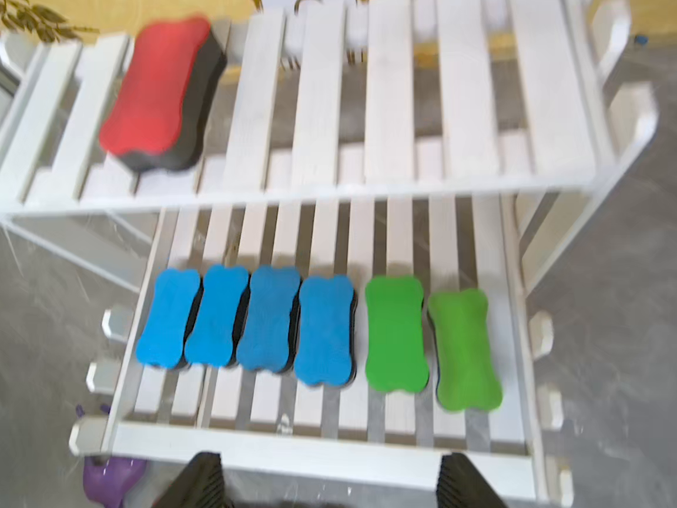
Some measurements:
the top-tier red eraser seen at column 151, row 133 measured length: 7.3cm
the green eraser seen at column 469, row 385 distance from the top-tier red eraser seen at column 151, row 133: 21.3cm
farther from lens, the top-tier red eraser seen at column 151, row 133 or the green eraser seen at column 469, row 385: the green eraser
